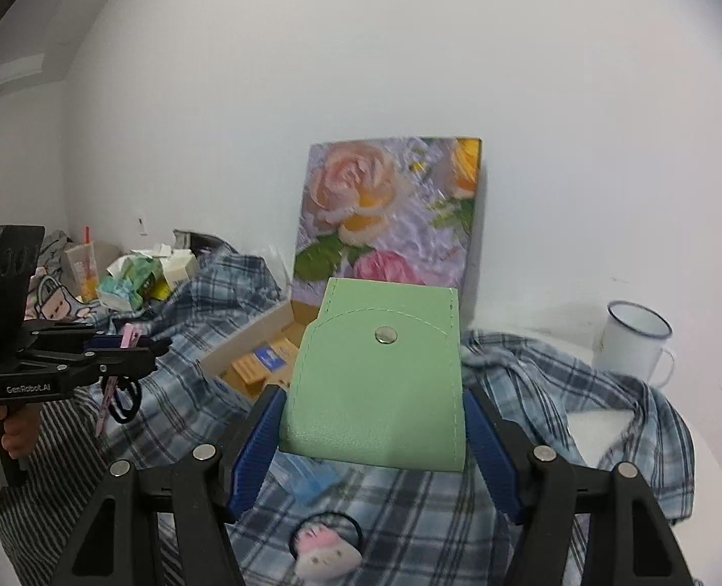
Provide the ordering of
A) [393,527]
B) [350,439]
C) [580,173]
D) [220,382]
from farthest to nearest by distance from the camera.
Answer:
1. [580,173]
2. [220,382]
3. [393,527]
4. [350,439]

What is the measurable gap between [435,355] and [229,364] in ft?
1.110

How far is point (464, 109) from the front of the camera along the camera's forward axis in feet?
1.335

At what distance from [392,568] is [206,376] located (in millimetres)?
298

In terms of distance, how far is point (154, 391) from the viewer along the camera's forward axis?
33.1cm

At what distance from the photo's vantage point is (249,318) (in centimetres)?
49.6

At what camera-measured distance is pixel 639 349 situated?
10.53 inches

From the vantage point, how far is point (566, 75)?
308mm

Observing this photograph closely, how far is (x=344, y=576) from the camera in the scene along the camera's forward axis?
0.154 metres

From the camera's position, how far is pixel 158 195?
33.51 inches

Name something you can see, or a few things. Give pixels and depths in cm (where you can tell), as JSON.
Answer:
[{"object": "pink-white plush hair tie", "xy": [324, 549]}, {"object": "white enamel mug", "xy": [637, 340], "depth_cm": 26.8}, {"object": "green snap pouch", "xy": [377, 376], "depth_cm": 12.2}]

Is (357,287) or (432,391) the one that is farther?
(357,287)

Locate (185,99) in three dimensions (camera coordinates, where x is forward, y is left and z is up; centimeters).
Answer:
(66.0, 50.1, 55.6)

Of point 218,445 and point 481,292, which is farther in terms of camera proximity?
point 481,292

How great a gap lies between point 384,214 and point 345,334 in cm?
34.7

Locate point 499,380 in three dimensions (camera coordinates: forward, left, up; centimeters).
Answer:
(30.1, -14.7, -9.2)

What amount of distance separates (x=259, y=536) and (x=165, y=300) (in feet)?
1.499

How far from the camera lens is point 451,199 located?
1.321 ft
